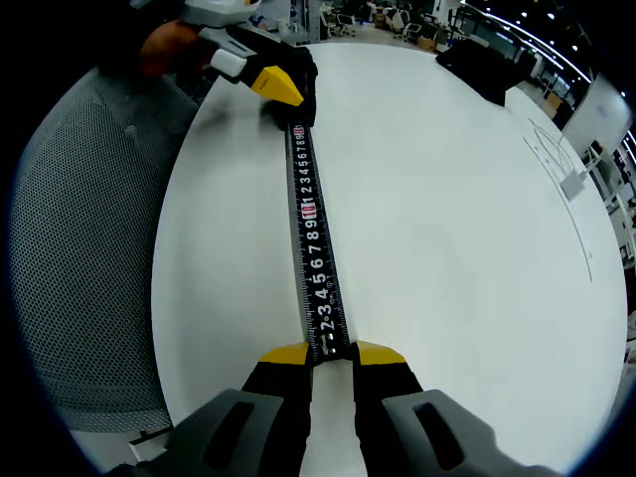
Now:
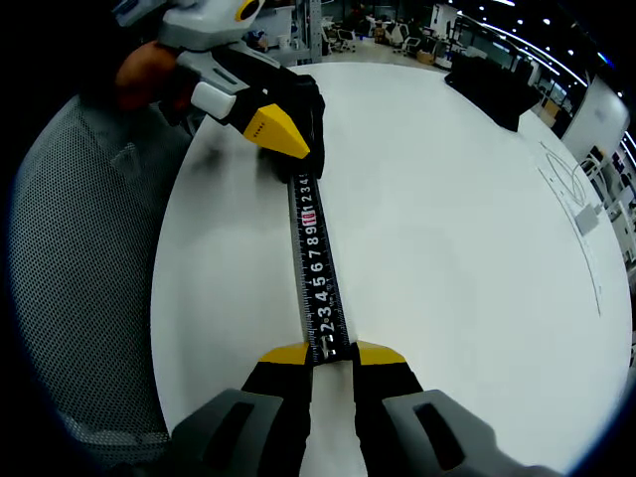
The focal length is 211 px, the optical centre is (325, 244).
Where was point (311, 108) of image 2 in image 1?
[306, 72]
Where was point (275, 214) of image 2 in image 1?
[275, 155]
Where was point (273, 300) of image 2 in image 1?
[269, 219]
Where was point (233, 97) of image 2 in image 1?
[244, 60]
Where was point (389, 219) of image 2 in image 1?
[373, 159]
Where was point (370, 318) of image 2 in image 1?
[354, 233]
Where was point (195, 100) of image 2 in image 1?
[214, 63]
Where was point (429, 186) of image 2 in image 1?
[411, 138]
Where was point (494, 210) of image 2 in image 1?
[474, 163]
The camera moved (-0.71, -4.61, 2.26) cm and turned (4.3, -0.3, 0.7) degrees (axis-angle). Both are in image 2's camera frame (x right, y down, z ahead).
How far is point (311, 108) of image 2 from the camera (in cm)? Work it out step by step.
In image 1: (306, 72)
Lens distortion: too large to triangulate
Estimated depth: about 13.8 cm
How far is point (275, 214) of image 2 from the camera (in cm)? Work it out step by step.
In image 1: (275, 155)
Lens distortion: too large to triangulate
Estimated depth: about 17.2 cm
